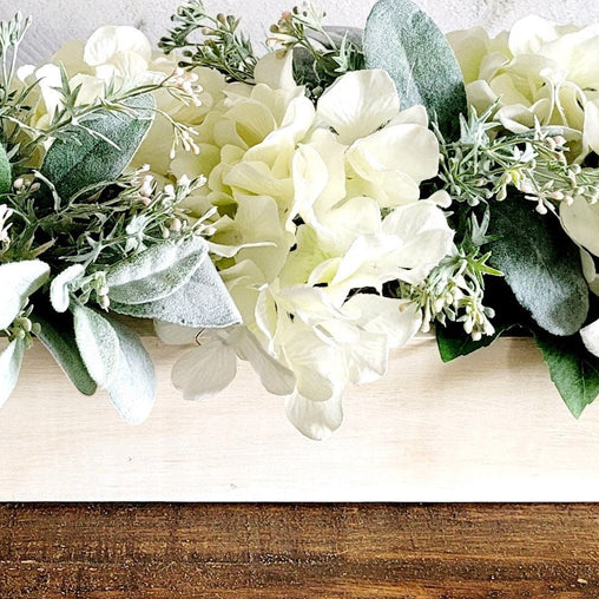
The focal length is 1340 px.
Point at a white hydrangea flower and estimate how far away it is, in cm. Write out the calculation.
Pixel: (311, 235)
Opposite edges: (295, 426), (331, 85)
Size in the image = √((331 − 295)² + (426 − 85)²) = 343 px
Actual size ≈ 15.7 cm
Depth = focal length × actual size ÷ size in the image = 1340 × 15.7 ÷ 343 = 61.3 cm
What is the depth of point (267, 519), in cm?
70.6
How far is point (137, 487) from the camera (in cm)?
71.2
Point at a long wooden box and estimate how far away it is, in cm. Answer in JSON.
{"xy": [158, 458], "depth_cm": 70.3}
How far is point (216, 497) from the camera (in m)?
0.715
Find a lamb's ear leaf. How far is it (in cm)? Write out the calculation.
Pixel: (418, 61)
Opposite edges: (377, 1), (458, 136)
Size in the image = √((458 − 377)² + (136 − 1)²) = 157 px
Actual size ≈ 7.8 cm
Depth = focal length × actual size ÷ size in the image = 1340 × 7.8 ÷ 157 = 66.6 cm
